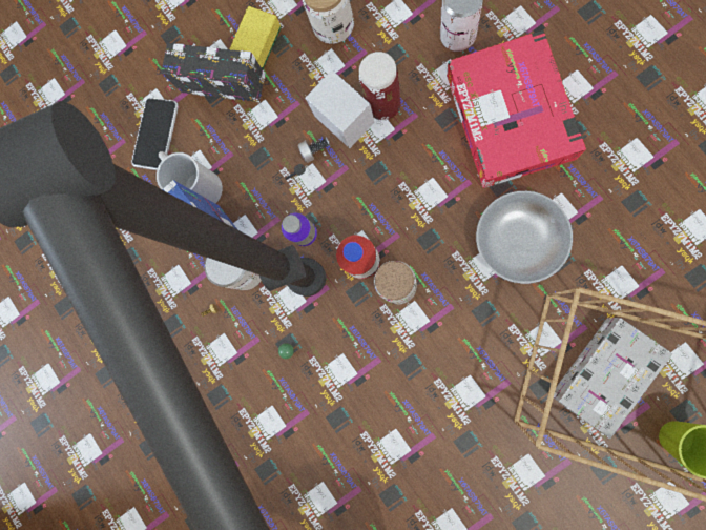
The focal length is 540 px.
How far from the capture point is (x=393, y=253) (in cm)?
98.0

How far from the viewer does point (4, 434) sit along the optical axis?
104.3cm

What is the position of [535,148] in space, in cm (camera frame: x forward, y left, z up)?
(90.8, -30.8, 19.6)

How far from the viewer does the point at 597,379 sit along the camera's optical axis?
0.85 meters

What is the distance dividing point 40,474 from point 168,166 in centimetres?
63.9

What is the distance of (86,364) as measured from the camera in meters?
1.04

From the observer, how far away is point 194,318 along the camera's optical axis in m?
1.02

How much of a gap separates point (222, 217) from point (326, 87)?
0.967 feet

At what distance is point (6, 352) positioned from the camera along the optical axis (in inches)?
41.74

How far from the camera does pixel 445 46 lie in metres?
1.00

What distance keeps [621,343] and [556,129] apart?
36.6 cm

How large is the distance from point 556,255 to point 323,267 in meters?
0.41

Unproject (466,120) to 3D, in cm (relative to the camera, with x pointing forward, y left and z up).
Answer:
(93.2, -19.8, 25.1)

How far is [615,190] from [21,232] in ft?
3.73

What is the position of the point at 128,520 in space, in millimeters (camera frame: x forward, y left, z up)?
(994, 415, -472)

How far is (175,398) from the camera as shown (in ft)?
1.06

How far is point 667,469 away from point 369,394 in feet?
1.65

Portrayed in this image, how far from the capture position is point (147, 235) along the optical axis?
1.364 ft
